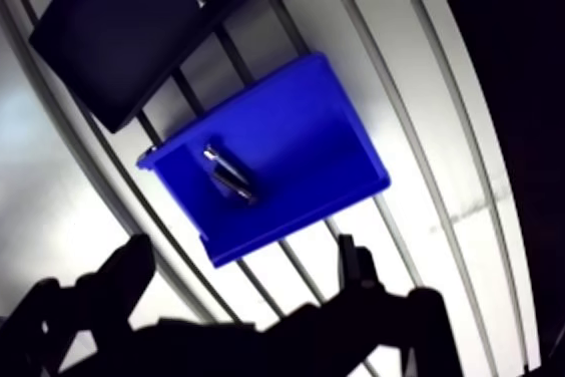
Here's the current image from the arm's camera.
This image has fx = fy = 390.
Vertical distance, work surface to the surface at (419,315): 8.9 inches
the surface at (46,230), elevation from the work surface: 0.0 inches
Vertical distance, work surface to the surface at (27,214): 0.0 inches
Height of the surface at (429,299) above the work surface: 8.6 inches
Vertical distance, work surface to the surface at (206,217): 0.7 inches
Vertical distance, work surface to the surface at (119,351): 9.8 inches
